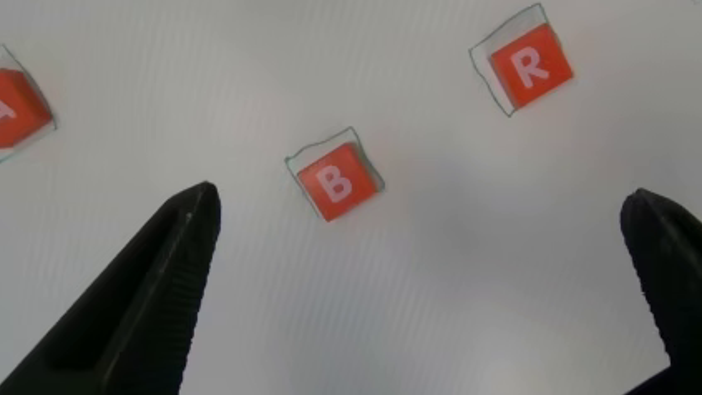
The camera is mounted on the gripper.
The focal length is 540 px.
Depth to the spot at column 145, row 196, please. approximately 292 millimetres
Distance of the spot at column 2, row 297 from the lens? approximately 306 millimetres
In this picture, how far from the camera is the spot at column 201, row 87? approximately 283 millimetres
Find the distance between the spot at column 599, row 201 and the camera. approximately 275 millimetres
